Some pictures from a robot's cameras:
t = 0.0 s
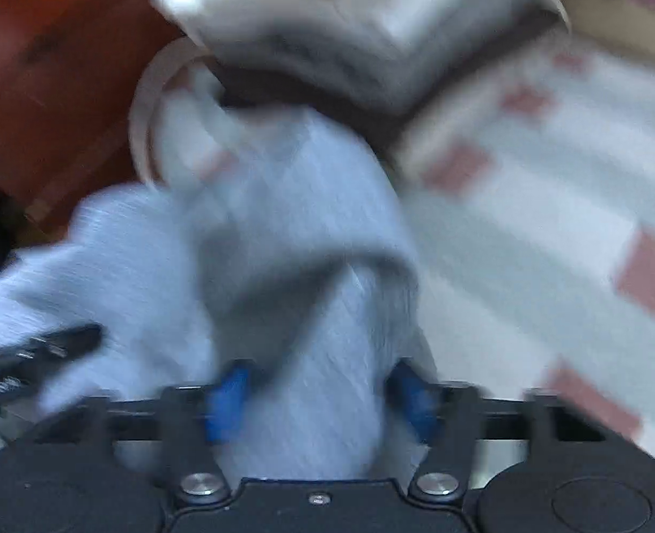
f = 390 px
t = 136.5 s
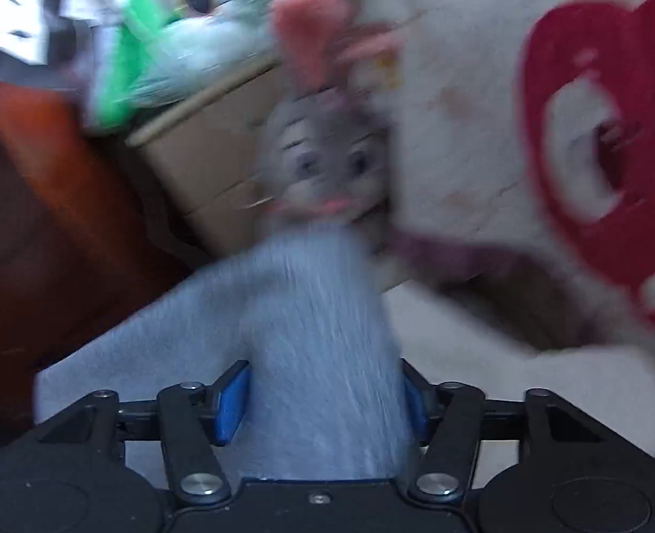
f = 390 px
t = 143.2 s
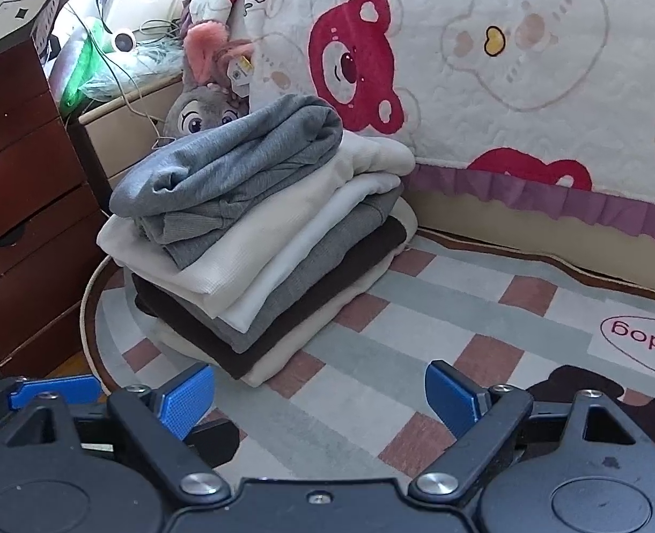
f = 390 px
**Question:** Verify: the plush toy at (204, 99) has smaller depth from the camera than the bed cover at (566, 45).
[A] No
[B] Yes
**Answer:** [A] No

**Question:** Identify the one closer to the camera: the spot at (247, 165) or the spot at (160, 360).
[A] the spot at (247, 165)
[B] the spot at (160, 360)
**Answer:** [A] the spot at (247, 165)

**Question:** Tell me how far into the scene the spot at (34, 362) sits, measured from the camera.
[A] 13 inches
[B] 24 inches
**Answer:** [B] 24 inches

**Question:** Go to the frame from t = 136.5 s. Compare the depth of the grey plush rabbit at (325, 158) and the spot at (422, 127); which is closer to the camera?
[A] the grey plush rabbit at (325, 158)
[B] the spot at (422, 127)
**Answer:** [B] the spot at (422, 127)

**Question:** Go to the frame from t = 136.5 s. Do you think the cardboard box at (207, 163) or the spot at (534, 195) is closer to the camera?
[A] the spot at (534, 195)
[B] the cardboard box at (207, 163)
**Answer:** [A] the spot at (534, 195)

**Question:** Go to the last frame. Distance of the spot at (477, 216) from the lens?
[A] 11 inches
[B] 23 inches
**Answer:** [B] 23 inches

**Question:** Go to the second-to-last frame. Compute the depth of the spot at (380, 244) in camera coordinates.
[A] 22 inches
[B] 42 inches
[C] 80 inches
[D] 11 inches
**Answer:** [A] 22 inches

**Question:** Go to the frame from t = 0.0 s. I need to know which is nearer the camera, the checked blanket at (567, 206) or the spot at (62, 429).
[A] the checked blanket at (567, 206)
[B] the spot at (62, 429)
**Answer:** [B] the spot at (62, 429)

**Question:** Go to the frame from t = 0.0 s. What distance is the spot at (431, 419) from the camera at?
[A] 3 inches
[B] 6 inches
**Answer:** [A] 3 inches

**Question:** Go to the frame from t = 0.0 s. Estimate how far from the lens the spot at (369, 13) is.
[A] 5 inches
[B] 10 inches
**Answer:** [B] 10 inches

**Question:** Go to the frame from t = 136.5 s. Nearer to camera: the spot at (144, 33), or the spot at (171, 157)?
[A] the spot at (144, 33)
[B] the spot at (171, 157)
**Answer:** [A] the spot at (144, 33)

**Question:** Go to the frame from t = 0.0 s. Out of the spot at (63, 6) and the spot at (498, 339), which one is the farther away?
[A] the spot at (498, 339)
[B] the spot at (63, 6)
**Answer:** [B] the spot at (63, 6)

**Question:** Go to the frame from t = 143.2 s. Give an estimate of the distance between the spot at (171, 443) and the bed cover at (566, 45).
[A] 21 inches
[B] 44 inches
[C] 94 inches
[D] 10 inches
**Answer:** [A] 21 inches

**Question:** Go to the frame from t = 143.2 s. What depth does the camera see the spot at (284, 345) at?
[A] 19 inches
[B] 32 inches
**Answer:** [A] 19 inches

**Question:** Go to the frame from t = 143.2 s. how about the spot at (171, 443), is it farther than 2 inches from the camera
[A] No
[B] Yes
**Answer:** [B] Yes

